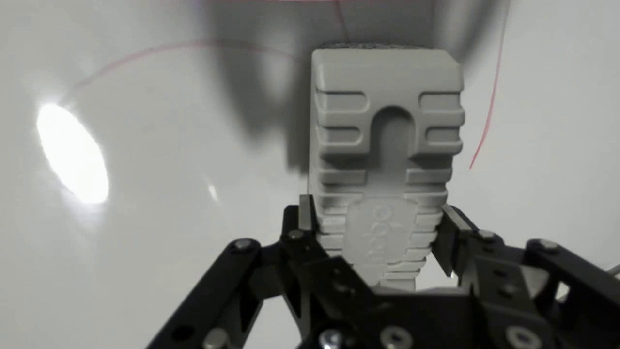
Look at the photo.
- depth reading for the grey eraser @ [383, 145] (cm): 14.0
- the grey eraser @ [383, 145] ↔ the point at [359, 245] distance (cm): 4.7
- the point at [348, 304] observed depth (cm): 8.7
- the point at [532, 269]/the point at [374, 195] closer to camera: point at [532, 269]
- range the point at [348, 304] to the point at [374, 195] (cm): 6.8
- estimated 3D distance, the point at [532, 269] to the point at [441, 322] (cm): 5.3
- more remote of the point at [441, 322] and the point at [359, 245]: point at [359, 245]
